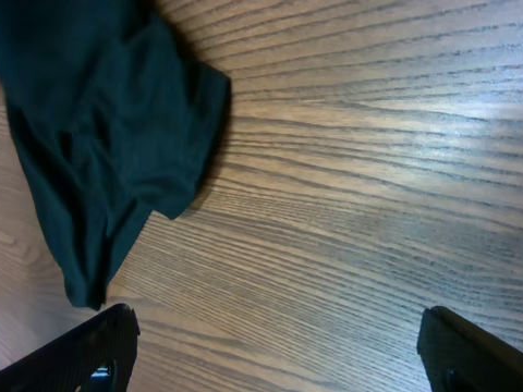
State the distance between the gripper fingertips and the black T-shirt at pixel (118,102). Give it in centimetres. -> 22.3
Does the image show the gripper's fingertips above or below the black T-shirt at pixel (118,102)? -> below
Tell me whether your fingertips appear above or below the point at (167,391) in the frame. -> above
